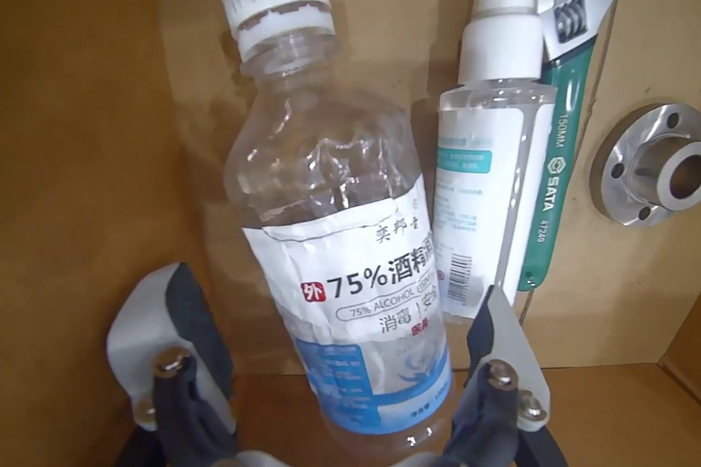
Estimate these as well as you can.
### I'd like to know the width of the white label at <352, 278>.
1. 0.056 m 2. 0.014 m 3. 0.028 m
1

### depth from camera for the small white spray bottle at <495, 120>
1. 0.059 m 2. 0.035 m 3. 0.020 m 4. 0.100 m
4

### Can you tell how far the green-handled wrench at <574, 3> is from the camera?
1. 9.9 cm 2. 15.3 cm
1

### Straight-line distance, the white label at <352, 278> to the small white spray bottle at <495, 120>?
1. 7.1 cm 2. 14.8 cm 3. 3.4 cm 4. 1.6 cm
1

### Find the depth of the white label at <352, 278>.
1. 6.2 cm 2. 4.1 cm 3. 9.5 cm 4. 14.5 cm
3

